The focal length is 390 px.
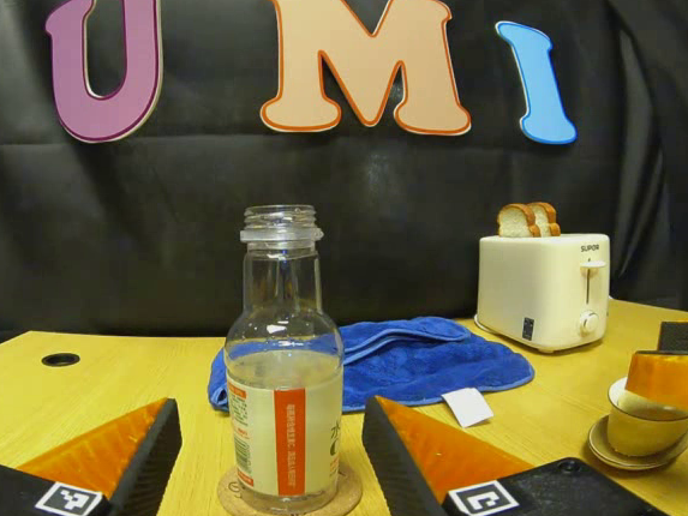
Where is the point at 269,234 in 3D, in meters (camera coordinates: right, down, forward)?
(-0.035, -0.013, 0.180)

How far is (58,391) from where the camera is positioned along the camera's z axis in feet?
0.990

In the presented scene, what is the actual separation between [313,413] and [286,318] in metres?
0.055

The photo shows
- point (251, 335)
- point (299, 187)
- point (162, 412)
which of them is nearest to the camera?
point (162, 412)

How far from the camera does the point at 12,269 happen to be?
0.436 m

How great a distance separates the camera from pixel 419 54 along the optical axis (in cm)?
53.0

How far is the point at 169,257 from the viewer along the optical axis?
50.4cm

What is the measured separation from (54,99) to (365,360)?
1.988 feet

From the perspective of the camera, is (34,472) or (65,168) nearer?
(34,472)

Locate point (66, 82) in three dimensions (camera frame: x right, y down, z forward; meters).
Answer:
(-0.404, -0.303, 0.408)

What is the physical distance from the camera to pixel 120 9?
40.4cm

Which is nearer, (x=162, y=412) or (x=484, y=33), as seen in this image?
(x=162, y=412)

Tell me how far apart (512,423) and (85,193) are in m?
0.603

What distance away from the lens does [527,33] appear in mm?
592

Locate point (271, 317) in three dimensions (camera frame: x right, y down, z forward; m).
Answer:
(-0.034, 0.032, 0.179)

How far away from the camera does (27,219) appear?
0.432 meters

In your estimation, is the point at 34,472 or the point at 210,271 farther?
the point at 210,271

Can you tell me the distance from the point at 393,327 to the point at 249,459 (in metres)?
0.272

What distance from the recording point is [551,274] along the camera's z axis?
0.409 metres

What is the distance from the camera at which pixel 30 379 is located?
12.32 inches

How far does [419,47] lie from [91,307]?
27.56 inches

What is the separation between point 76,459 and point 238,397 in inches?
3.74

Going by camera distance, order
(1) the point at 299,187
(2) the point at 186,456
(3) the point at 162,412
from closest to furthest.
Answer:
(3) the point at 162,412
(2) the point at 186,456
(1) the point at 299,187
